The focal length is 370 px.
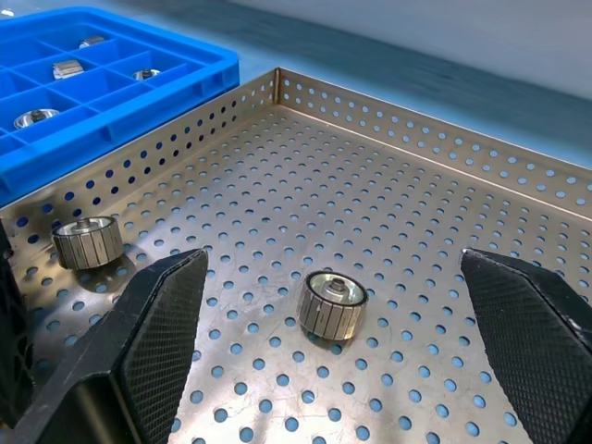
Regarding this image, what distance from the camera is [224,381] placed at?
0.611 ft

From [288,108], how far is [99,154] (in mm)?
210

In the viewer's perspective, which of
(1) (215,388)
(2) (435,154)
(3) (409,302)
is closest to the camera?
(1) (215,388)

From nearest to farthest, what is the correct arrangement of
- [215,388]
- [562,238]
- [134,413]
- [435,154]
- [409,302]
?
1. [134,413]
2. [215,388]
3. [409,302]
4. [562,238]
5. [435,154]

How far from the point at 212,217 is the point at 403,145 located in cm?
19.7

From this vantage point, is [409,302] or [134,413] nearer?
[134,413]

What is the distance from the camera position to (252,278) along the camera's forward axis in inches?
9.12

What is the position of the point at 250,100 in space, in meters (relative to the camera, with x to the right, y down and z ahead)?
(-0.039, -0.121, 0.360)

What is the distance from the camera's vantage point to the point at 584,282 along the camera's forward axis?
0.248 meters

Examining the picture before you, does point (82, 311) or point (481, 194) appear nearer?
point (82, 311)

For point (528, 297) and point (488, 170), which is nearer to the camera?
point (528, 297)

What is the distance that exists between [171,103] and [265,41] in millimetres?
302

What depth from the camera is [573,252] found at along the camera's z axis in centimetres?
26.6

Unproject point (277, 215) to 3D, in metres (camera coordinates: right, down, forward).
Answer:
(-0.009, -0.005, 0.273)

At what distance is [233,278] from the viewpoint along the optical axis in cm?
23.1

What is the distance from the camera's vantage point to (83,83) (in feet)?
1.096

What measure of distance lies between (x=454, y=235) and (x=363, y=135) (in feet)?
0.470

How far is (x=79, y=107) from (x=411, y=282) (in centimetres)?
28.4

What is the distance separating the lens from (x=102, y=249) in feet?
0.696

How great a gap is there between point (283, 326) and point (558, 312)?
16.0 centimetres

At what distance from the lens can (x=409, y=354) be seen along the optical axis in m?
0.202

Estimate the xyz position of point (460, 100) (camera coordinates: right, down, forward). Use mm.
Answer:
(202, -146, 428)

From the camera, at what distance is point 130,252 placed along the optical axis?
24.0cm
